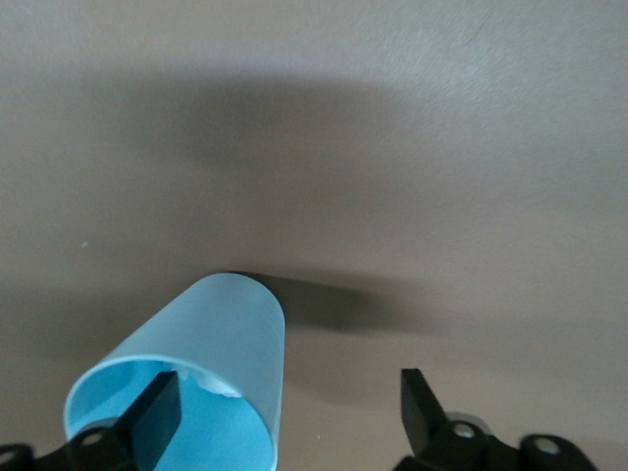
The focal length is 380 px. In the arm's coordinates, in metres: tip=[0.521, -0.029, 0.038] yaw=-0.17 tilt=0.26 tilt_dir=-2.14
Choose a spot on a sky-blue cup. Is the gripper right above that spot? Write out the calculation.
Sky-blue cup: at (219, 334)
Spot straight below the gripper: (291, 375)
Error right in the picture ≈ -0.024 m
Error up in the picture ≈ 0.031 m
Picture right, in the arm's axes = (cos(yaw), sin(yaw)) = (cos(-0.17), sin(-0.17)) = (0.986, -0.169)
Picture up, in the arm's axes = (-sin(yaw), cos(yaw)) = (0.169, 0.986)
Move = error right × picture right + error up × picture up = -0.024 × (0.986, -0.169) + 0.031 × (0.169, 0.986) = (-0.018, 0.035) m
Target = tip + move = (0.521, -0.029) + (-0.018, 0.035) = (0.503, 0.006) m
Length of the move = √((-0.018)² + 0.035²) = 0.039 m
Lined up (within 0.02 m)? 0.039 ≥ 0.02, so no
